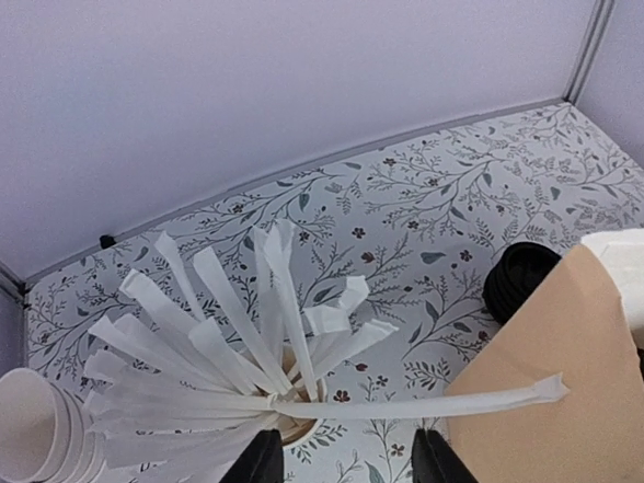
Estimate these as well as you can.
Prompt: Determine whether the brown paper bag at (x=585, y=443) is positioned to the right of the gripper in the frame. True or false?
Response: True.

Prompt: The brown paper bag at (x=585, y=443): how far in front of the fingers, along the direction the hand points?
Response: Around 0.024 meters.

